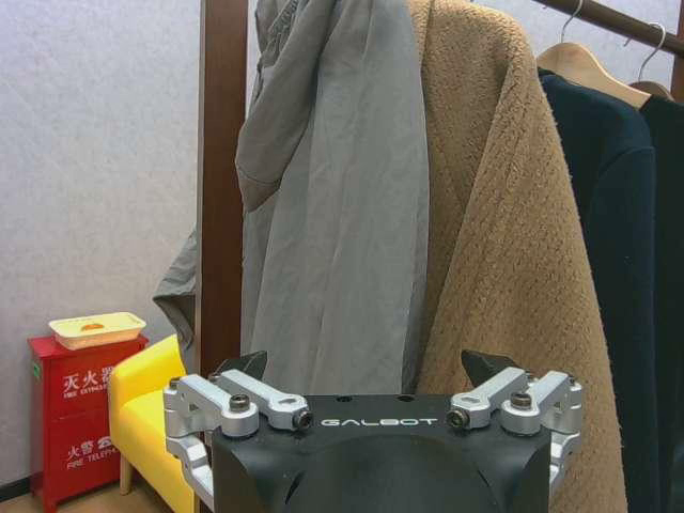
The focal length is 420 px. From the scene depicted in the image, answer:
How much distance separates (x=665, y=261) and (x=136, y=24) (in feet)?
6.493

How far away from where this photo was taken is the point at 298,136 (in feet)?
1.009

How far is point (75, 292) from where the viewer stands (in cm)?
164.3

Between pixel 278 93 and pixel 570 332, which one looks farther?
pixel 278 93

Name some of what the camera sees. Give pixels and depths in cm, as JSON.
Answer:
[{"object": "shallow pale tray", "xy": [96, 329], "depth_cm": 157.2}, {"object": "red fire extinguisher box", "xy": [70, 426], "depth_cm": 150.4}, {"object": "yellow seat", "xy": [149, 412], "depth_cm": 147.6}]

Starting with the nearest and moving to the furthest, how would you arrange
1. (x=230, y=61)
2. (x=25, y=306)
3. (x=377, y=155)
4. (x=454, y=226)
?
(x=377, y=155) → (x=454, y=226) → (x=230, y=61) → (x=25, y=306)

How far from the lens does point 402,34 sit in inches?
8.22

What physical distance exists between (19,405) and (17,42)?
51.08 inches

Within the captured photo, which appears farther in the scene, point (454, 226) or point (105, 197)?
point (105, 197)

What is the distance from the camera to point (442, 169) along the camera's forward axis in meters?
0.264

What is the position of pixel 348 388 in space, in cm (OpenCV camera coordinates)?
(0.2, 6.0, 19.8)

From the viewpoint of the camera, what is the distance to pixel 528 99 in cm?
23.5

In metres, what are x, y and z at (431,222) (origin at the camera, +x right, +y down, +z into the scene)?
(0.054, -0.024, 0.261)

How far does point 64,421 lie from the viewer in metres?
1.488

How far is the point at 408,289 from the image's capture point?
0.644 feet

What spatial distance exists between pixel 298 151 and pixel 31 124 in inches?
65.02

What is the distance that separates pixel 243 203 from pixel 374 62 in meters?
0.204

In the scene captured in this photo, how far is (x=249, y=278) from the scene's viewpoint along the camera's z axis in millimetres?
373
